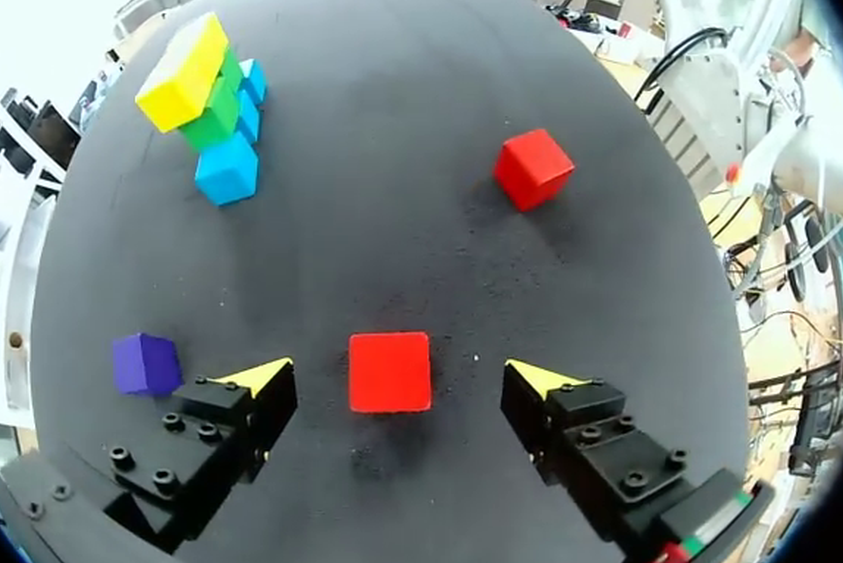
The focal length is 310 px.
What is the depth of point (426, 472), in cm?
11.5
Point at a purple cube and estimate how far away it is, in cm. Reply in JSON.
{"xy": [146, 362], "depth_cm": 11.2}
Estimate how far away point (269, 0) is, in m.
0.33
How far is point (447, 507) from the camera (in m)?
0.11
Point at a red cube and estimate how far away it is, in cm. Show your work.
Pixel: (391, 371)
Edge pixels: (348, 373), (431, 373)
Apparent span = 431 - 348 = 83 px
Real span: about 3.0 cm
Distance from the camera = focal length * real span / apparent span = 310 * 3.0 / 83 = 11.2 cm
